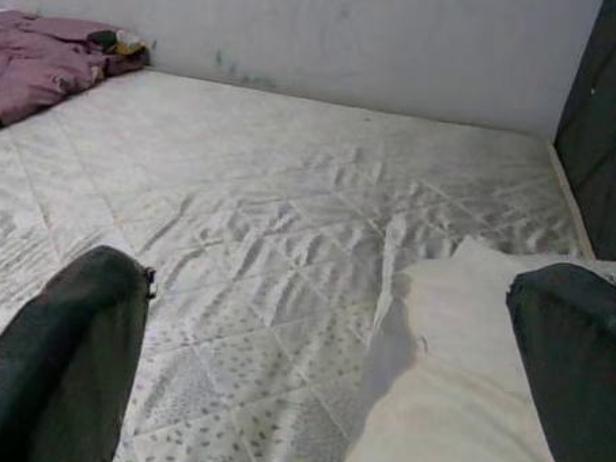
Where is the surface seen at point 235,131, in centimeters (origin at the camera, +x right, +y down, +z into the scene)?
(-15.6, -21.2, 119.7)

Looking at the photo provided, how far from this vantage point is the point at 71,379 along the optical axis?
6.5 centimetres

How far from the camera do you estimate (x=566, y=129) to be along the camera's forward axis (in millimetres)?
1202

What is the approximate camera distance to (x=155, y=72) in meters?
1.494

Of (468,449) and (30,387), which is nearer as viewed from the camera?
(30,387)

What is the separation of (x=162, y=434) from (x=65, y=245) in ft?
1.197

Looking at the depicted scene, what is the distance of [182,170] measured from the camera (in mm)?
1010

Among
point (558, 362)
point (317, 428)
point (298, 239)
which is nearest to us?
point (558, 362)

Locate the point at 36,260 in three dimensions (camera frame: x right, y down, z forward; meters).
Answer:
(-0.367, 0.040, 0.734)

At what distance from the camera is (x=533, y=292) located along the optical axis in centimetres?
9.7

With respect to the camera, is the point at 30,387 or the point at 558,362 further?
the point at 558,362

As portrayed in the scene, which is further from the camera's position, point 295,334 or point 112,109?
point 112,109

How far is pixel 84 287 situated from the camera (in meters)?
0.077

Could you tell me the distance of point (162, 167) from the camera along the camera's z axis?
1.007m

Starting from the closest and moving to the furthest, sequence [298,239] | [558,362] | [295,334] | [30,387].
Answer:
[30,387]
[558,362]
[295,334]
[298,239]

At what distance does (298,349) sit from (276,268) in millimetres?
163

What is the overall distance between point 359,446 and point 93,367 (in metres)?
0.389

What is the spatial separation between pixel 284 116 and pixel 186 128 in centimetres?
23.9

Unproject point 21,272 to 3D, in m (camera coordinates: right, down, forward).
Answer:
(-0.374, 0.054, 0.708)

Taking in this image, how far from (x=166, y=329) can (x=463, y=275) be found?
1.112 feet

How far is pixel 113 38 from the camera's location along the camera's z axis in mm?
1406

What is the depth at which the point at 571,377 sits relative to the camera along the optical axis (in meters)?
0.085

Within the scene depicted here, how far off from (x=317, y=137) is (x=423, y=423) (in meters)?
0.876
